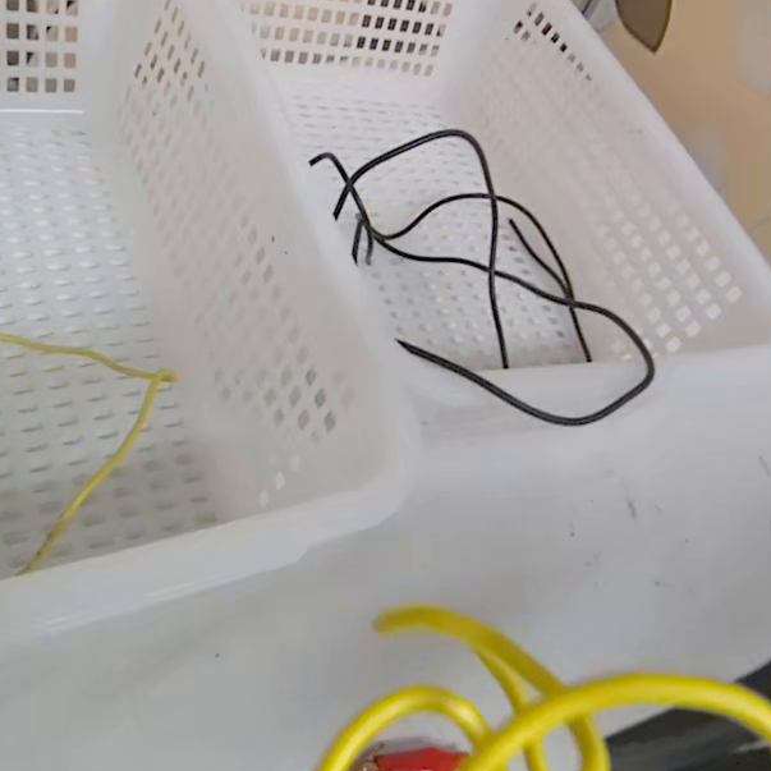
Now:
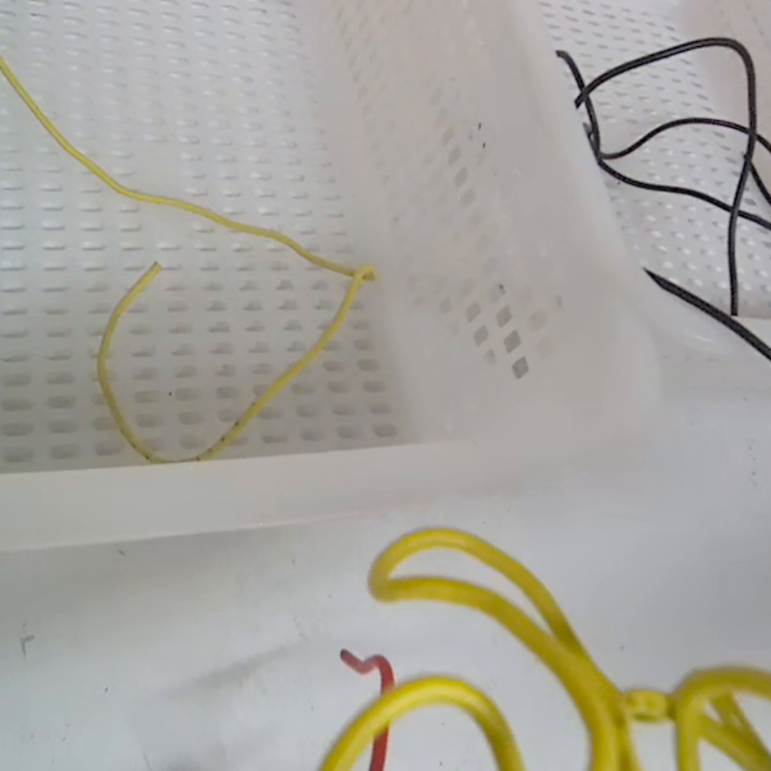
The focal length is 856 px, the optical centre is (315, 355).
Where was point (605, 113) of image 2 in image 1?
[382, 199]
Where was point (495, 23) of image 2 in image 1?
[256, 142]
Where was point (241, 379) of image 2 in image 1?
[61, 492]
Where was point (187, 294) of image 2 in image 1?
[2, 420]
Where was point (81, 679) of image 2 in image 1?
out of view
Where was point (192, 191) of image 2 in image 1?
[0, 320]
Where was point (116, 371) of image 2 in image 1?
out of view
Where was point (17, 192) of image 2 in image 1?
out of view
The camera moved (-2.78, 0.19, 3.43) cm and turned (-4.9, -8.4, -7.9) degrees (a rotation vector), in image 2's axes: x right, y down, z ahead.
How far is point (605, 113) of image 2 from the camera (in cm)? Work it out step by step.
In image 1: (382, 199)
Lens distortion: small, but non-square pixels can throw off triangulation
Depth ≈ 48.9 cm
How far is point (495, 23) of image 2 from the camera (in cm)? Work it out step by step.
In image 1: (256, 142)
Lens distortion: small, but non-square pixels can throw off triangulation
Depth ≈ 33.6 cm
